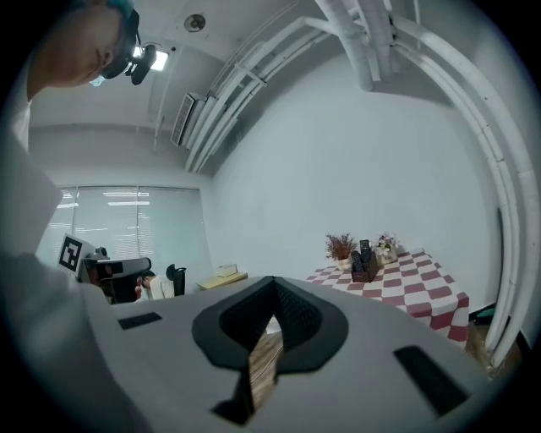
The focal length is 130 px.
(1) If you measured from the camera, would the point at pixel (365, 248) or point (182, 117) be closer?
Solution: The point at pixel (365, 248).
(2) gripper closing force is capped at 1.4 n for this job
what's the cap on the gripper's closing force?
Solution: 1.4 n
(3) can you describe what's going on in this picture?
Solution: it's a wide fisheye view of a white-walled room with pipes running along the ceiling and down the right side. a black gripper sits over a pale surface in front, and a table with a checkered cloth, plants and a dark object stands by the wall. part of a person wearing something on their head shows at the top left, and there are other people or gear further back on the left.
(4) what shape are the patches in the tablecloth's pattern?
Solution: they're squares, laid out in a checkered pattern.
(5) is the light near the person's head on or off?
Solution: the light up there is on.
